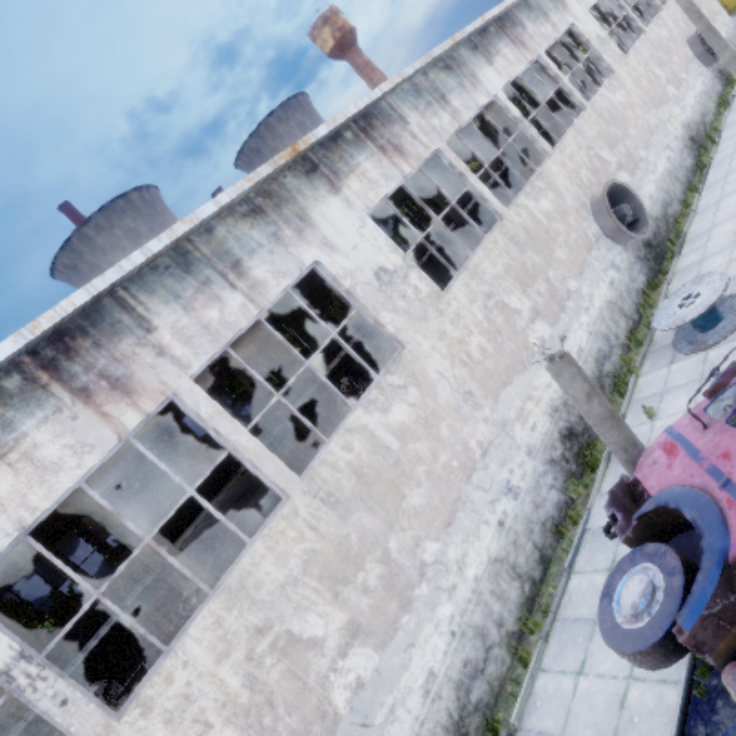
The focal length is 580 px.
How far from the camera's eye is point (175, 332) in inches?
402

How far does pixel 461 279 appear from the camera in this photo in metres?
14.1

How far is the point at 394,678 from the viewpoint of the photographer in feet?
33.0

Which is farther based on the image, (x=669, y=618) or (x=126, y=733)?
(x=126, y=733)

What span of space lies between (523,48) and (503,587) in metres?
17.6

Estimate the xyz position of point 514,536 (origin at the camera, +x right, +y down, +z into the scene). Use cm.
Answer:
(311, 349, 1225)

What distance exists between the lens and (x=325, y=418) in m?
31.9

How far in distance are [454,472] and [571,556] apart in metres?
2.92

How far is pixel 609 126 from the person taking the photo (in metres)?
20.6

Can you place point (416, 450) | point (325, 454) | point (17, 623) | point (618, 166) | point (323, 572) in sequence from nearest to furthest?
point (323, 572) → point (325, 454) → point (416, 450) → point (618, 166) → point (17, 623)

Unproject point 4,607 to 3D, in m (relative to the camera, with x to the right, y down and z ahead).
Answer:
(-17.02, 11.17, 29.58)

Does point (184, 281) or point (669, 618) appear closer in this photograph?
point (669, 618)

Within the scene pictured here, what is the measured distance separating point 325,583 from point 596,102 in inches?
773

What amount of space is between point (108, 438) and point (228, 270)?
3693mm

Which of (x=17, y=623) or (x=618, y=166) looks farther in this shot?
(x=17, y=623)

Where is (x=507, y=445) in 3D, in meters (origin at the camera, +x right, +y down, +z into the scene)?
(3.16, 1.69, 12.98)

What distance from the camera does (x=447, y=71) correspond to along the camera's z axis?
658 inches

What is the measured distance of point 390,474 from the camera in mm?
11314

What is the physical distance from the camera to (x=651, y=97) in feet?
76.9

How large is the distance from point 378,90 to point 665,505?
1195 centimetres

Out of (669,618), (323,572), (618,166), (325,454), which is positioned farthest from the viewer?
(618,166)

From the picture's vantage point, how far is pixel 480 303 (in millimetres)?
14092

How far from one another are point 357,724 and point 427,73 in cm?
1565
